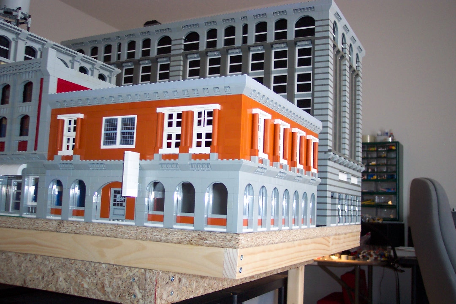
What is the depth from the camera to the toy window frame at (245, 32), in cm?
111.0
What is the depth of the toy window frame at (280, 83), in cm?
108.5
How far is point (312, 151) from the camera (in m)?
0.876
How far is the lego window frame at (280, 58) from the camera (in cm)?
108.3
